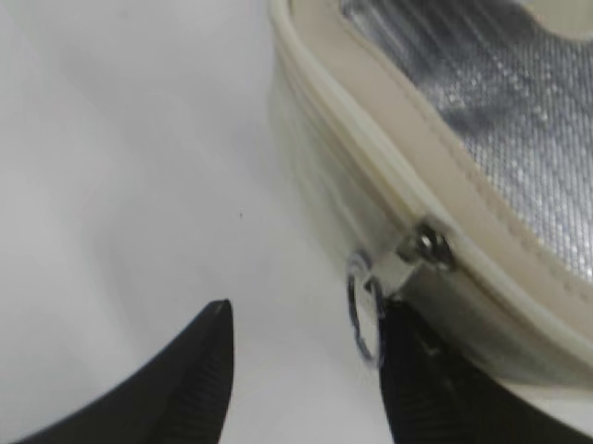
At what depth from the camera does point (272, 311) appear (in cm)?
23.5

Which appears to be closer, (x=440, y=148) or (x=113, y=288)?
(x=440, y=148)

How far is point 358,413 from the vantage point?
21.4 centimetres

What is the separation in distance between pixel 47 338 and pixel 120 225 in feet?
0.225

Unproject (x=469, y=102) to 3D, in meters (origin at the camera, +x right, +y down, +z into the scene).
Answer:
(0.042, -0.026, 0.112)

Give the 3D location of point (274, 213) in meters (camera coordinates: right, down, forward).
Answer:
(-0.012, 0.004, 0.256)

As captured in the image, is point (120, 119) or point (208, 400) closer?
point (208, 400)

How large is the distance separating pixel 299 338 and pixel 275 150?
4.32 inches

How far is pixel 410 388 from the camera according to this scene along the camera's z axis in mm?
93

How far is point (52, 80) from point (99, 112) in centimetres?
4.7

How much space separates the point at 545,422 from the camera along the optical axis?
0.068m

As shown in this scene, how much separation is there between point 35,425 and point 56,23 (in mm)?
263

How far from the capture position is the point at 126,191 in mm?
271

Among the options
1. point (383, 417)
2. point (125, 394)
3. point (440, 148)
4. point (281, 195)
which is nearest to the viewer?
point (125, 394)

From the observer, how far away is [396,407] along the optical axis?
0.341 feet

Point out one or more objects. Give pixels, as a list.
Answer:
- zipper track [371, 138]
- silver slider [428, 248]

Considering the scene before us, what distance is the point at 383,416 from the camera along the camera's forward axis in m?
0.212

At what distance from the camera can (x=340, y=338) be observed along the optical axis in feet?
0.745
